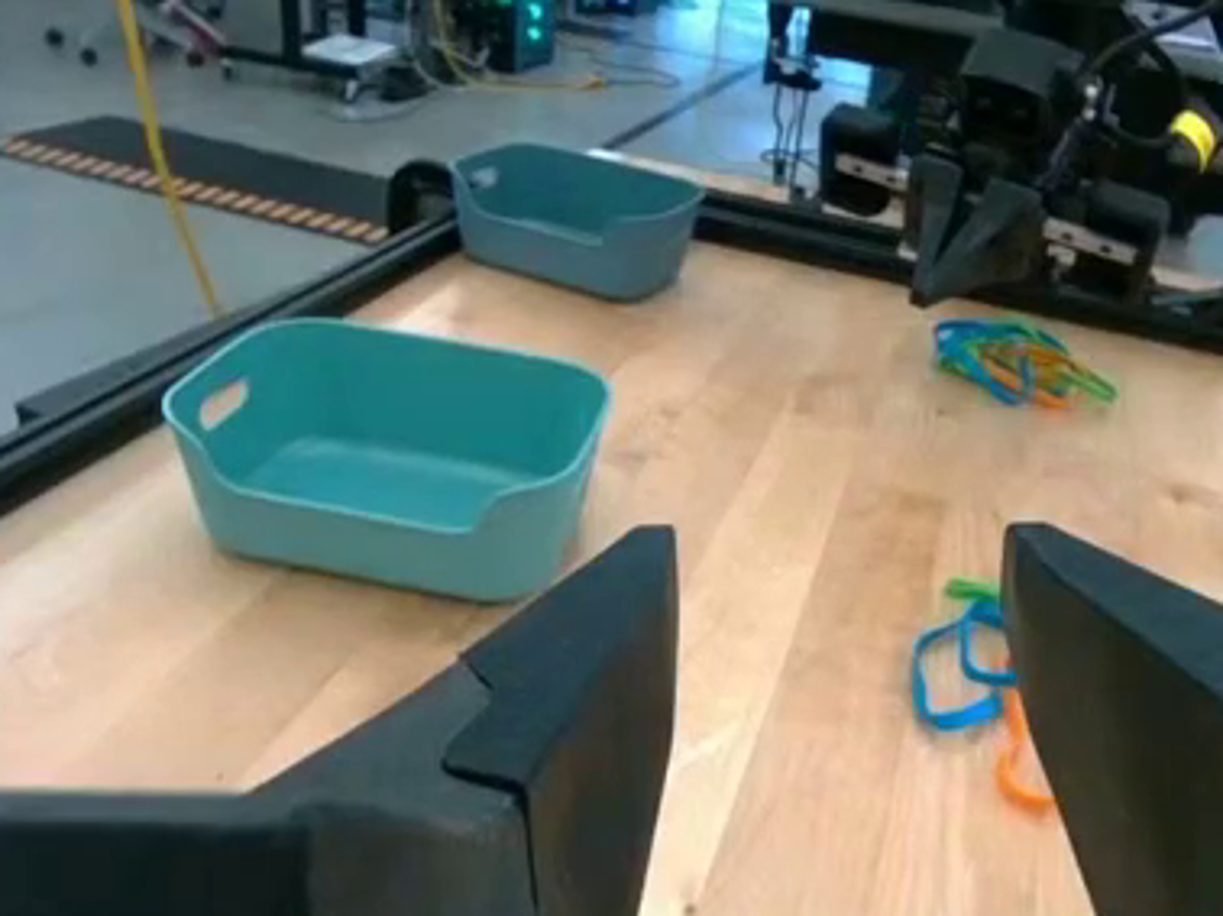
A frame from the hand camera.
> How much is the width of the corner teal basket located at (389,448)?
153 mm
